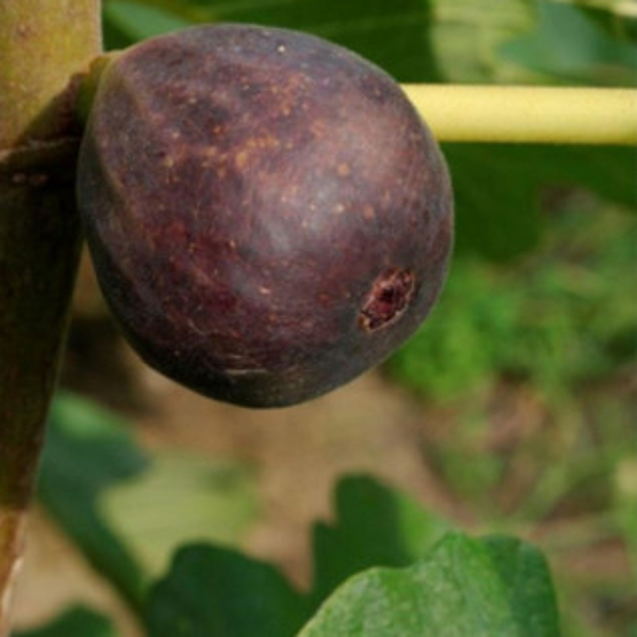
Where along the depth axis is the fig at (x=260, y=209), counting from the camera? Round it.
13 inches.
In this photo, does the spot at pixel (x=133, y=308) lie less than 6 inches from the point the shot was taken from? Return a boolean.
False
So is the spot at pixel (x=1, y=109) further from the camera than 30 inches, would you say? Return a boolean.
False
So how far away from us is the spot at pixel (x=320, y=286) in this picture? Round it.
13 inches.
